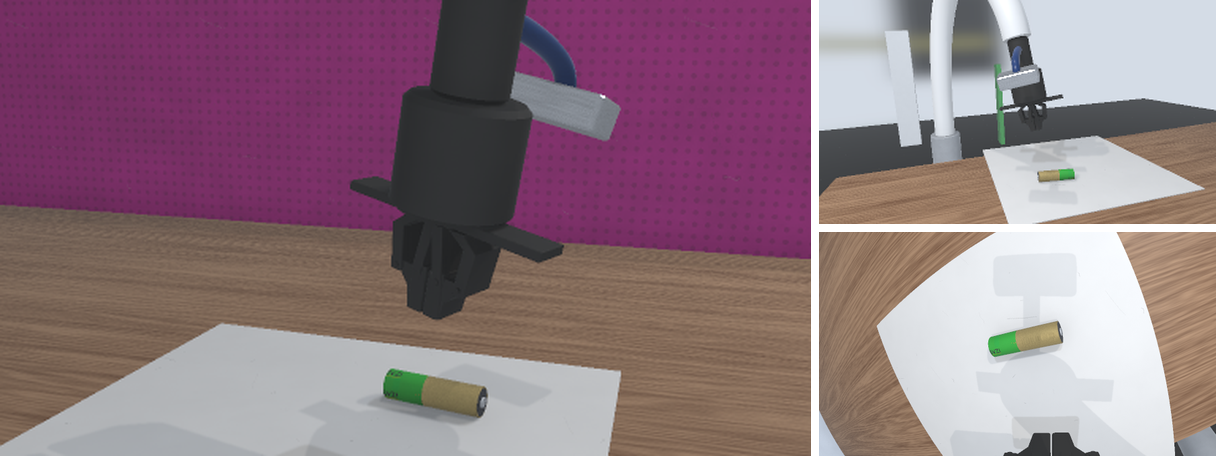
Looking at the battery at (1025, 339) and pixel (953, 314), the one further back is pixel (953, 314).
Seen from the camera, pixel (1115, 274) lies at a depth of 16.3 centimeters.
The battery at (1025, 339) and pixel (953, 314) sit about 9.9 centimeters from each other.
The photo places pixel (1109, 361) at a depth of 18.3 centimeters.
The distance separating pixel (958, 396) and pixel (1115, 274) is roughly 23.1 centimeters.
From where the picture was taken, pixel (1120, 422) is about 19.2 centimeters away.
